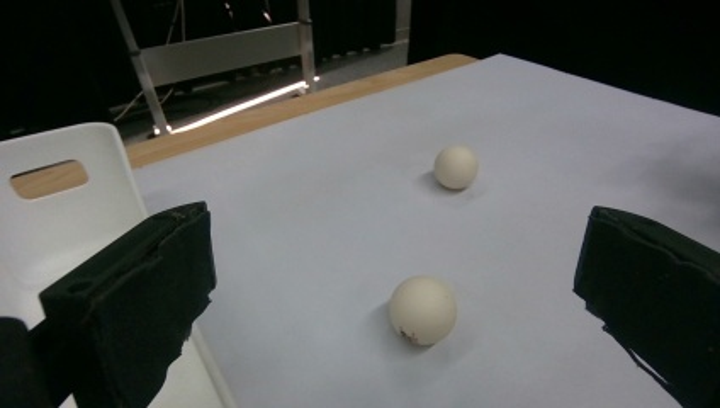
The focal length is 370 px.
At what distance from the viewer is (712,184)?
353mm

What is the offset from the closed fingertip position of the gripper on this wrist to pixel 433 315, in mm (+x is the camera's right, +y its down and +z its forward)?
(31, 54, 92)

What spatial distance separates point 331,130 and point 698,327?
0.40 m

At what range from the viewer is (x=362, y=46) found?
266.7 centimetres

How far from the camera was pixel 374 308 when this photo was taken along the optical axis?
0.806 ft

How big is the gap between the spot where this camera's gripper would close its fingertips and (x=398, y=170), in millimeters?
264

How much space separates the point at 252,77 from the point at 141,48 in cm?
74.5

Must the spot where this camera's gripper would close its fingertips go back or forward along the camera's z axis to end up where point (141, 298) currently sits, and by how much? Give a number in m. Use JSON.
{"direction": "back", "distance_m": 0.052}

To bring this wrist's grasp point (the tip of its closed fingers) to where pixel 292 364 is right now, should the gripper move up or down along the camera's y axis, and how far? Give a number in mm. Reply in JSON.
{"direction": "down", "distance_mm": 86}

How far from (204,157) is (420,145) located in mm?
234

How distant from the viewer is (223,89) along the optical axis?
2.14 metres

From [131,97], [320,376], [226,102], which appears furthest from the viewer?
[226,102]

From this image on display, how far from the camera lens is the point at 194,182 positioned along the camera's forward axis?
0.36 m

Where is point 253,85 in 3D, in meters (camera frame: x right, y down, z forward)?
(-0.631, -0.704, 2.184)

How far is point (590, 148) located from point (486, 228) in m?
0.20

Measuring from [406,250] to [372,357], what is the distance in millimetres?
92

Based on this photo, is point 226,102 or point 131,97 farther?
point 226,102

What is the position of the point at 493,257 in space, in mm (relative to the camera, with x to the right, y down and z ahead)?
(102, 40, 281)

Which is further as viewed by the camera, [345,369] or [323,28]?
[323,28]

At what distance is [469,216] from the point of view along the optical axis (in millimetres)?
318

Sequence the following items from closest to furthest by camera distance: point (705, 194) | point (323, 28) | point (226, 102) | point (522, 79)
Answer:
point (705, 194) < point (522, 79) < point (226, 102) < point (323, 28)

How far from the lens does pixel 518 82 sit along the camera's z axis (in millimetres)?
553

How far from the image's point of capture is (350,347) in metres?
0.22

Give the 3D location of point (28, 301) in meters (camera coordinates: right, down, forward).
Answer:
(-0.223, 0.065, 0.245)

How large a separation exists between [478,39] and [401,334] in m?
1.01

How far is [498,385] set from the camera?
206 millimetres
